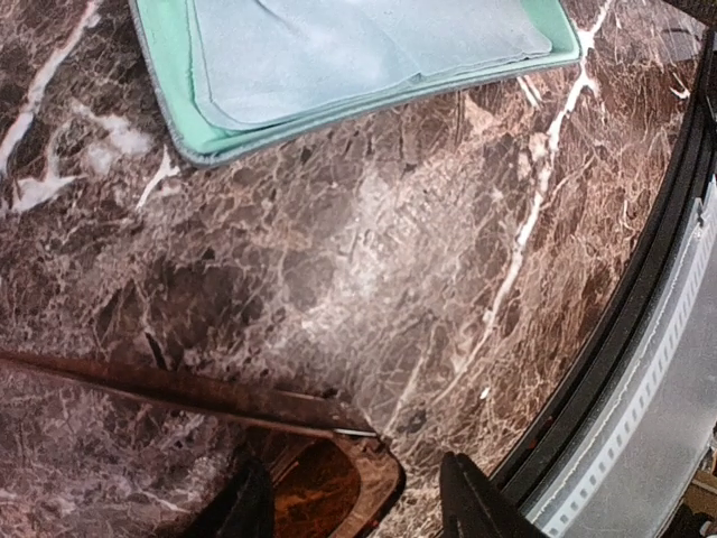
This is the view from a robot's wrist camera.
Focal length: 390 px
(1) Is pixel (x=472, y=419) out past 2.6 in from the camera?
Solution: Yep.
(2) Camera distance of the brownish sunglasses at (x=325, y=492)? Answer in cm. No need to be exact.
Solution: 12 cm.
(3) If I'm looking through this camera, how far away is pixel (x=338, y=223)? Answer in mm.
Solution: 113 mm.
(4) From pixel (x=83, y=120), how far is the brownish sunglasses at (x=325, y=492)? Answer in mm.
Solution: 141 mm.
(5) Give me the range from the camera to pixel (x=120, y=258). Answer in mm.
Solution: 90 mm.
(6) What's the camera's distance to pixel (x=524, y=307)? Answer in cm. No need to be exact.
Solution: 15 cm.
